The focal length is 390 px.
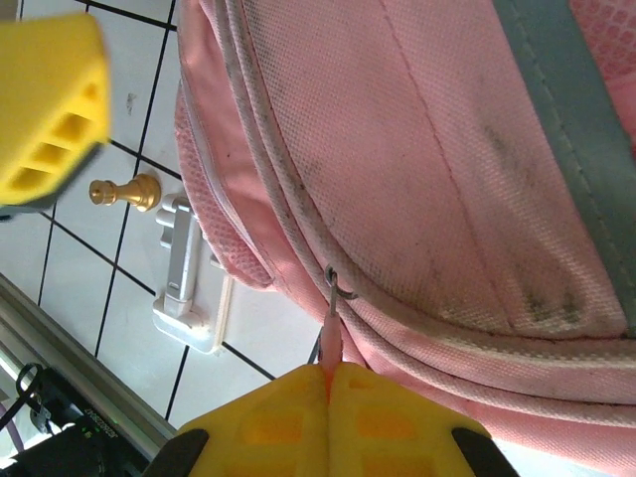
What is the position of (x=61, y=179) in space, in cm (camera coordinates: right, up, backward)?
(-9.0, 2.2, -13.6)

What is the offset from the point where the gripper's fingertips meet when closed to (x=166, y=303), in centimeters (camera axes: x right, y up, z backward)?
(-11.1, -0.9, -18.8)

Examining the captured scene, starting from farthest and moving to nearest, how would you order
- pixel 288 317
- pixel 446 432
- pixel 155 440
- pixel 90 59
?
pixel 155 440
pixel 288 317
pixel 90 59
pixel 446 432

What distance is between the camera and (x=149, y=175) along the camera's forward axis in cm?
30.9

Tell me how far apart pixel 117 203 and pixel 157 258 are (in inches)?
2.55

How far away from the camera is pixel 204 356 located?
30.4 centimetres

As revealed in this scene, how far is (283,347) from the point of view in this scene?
26.7 centimetres

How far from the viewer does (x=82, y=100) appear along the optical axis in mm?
118

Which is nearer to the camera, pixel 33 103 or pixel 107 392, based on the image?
pixel 33 103

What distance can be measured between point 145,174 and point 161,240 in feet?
0.193

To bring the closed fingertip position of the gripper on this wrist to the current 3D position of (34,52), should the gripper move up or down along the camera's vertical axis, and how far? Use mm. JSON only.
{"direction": "up", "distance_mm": 91}

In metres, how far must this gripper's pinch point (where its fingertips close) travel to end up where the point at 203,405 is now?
0.257

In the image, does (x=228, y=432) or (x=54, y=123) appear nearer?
(x=228, y=432)

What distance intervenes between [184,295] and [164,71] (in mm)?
170

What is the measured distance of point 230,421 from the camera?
6.6cm

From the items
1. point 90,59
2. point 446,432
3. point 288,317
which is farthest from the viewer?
point 288,317

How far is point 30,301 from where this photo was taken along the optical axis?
41.9cm

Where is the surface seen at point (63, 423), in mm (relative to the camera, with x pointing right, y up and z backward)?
(-252, -180, -385)

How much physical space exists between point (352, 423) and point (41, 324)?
46.1 cm

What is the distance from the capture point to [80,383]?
15.26 inches

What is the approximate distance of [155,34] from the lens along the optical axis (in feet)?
0.969

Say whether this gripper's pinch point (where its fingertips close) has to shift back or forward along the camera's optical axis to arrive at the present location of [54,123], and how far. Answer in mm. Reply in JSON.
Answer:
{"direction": "forward", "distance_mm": 24}

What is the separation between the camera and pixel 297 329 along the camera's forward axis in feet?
0.854

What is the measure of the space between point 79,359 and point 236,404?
39.6 cm

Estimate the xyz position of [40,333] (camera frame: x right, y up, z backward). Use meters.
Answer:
(-0.296, -0.097, -0.415)

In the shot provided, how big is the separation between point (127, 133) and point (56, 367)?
0.849 ft

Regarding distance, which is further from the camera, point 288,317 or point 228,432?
point 288,317
